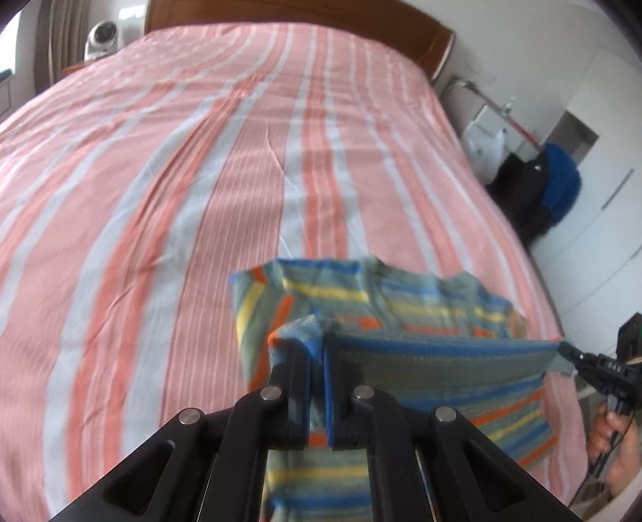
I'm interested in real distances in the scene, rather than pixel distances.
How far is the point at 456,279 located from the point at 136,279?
372 mm

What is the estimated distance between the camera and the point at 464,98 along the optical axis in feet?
4.096

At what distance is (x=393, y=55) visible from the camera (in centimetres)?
103.1

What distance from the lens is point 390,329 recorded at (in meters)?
0.243

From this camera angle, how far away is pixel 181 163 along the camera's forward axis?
0.953ft

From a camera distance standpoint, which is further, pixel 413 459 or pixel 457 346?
pixel 457 346

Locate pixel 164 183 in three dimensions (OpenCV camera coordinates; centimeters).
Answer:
(-18.1, -9.3, 26.1)

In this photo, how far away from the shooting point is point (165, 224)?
0.228m

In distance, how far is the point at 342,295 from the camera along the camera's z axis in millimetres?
252

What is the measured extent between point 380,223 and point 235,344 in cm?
24.4

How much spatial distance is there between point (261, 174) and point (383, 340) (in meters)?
0.268

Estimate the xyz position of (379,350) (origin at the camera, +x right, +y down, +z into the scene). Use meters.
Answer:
(0.035, 0.053, 0.147)

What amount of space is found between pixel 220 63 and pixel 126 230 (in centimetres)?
79.3

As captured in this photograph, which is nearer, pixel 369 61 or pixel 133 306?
pixel 133 306

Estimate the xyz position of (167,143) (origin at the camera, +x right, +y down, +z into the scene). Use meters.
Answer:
(-0.221, -0.174, 0.309)

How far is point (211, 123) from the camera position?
377 mm

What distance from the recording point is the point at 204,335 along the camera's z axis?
186 mm

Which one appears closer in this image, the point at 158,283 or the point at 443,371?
the point at 443,371

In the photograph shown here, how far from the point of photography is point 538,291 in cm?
40.6

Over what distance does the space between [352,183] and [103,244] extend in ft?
1.114

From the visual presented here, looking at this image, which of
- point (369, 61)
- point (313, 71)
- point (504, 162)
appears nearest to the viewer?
point (313, 71)

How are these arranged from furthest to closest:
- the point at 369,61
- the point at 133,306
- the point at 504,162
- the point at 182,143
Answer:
the point at 504,162
the point at 369,61
the point at 182,143
the point at 133,306

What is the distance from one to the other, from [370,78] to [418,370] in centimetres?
122.9
